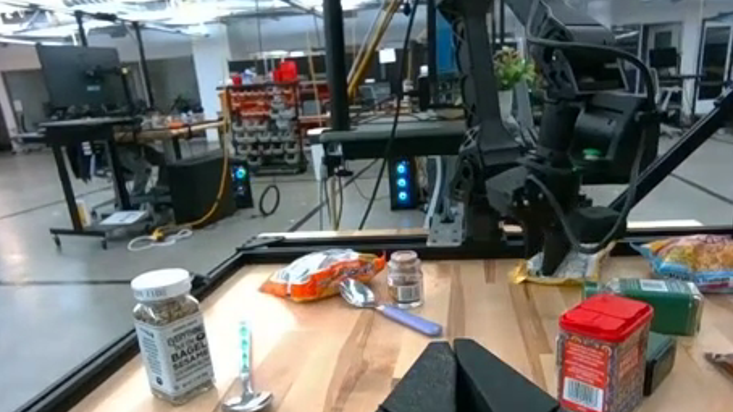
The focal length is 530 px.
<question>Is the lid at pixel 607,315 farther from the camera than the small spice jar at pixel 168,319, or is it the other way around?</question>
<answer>small spice jar</answer>
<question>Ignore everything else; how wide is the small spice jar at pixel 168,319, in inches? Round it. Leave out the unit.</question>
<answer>2</answer>
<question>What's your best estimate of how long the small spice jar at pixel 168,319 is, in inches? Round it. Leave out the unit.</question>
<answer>5</answer>
